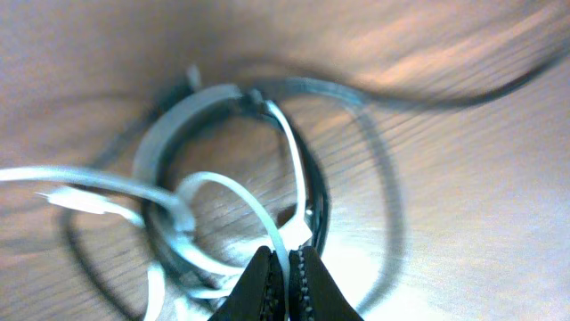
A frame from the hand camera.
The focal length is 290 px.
the point at (x=481, y=111) observed depth: 7 inches.
measured depth of the point at (x=26, y=168): 6 inches.
the point at (x=294, y=28) observed depth: 6 inches.
